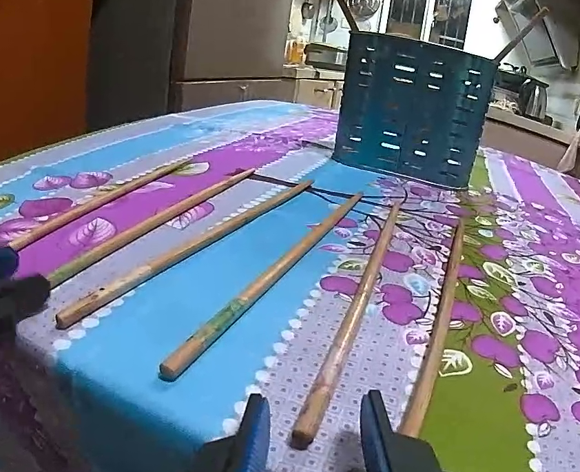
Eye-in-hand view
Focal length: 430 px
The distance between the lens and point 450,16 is 124.3 in.
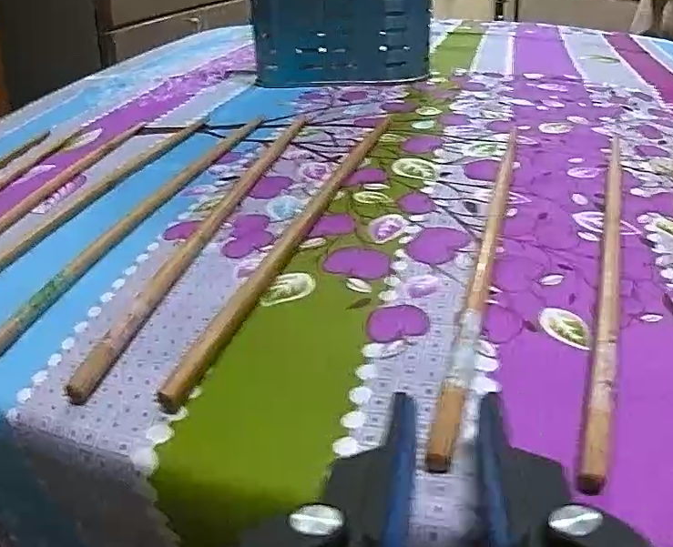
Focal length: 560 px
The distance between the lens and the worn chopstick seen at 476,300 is 6.7 in.
